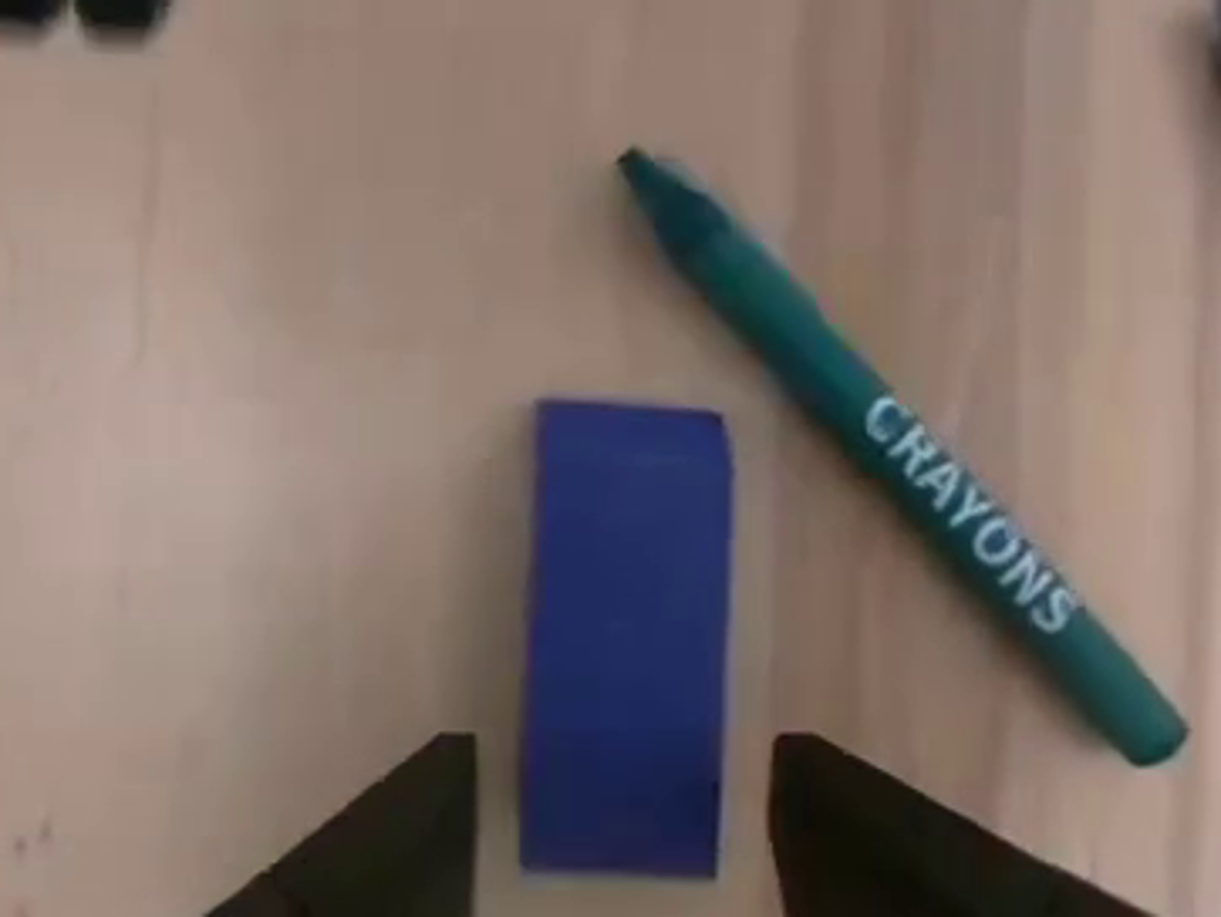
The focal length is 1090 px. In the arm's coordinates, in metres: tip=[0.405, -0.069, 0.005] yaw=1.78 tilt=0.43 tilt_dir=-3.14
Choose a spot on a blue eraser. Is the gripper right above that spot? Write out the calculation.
Blue eraser: pixel (629, 632)
Spot straight below the gripper: (645, 775)
Offset right in the image ≈ -0.001 m
Offset up in the image ≈ 0.015 m
Image right, in the arm's axes = (cos(yaw), sin(yaw)) = (cos(1.78), sin(1.78)) = (-0.208, 0.978)
Image up, in the arm's axes = (-sin(yaw), cos(yaw)) = (-0.978, -0.208)
Move = offset right * image right + offset up * image up = -0.001 * (-0.208, 0.978) + 0.015 * (-0.978, -0.208) = (-0.014, -0.004) m
New position = tip + move = (0.405, -0.069) + (-0.014, -0.004) = (0.391, -0.073) m
Distance to move = sqrt((-0.014)^2 + (-0.004)^2) = 0.015 m
Lined up (within 0.02 m)? 0.015 < 0.02, so yes
